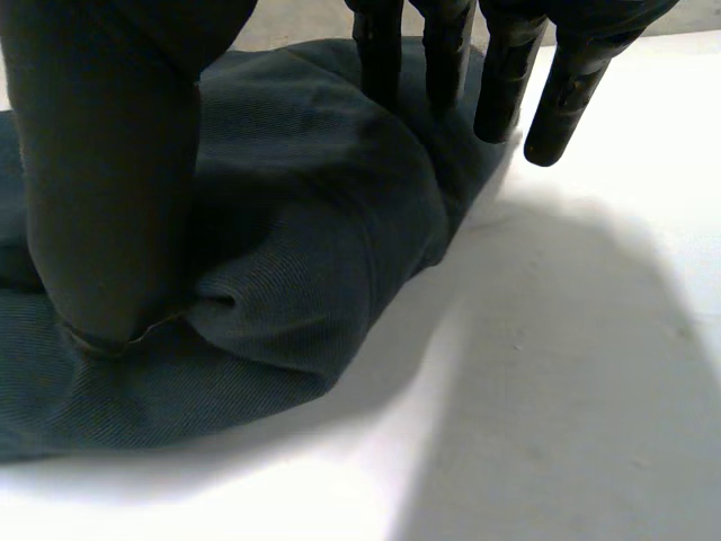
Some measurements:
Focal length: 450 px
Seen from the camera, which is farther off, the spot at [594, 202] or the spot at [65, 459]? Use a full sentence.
When the spot at [594, 202] and the spot at [65, 459] are compared by camera distance, the farther is the spot at [594, 202].
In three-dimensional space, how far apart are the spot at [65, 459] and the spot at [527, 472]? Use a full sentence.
Between the spot at [65, 459] and the spot at [527, 472], the distance is 10.9 centimeters.
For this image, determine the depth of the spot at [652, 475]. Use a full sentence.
From where the picture was taken, the spot at [652, 475] is about 8.7 centimeters away.
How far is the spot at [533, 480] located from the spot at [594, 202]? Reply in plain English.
Straight-line distance, the spot at [533, 480] to the spot at [594, 202]: 13.5 centimeters.
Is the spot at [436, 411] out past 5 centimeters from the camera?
yes
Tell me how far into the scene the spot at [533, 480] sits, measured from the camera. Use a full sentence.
The spot at [533, 480] sits 8.9 centimeters from the camera.
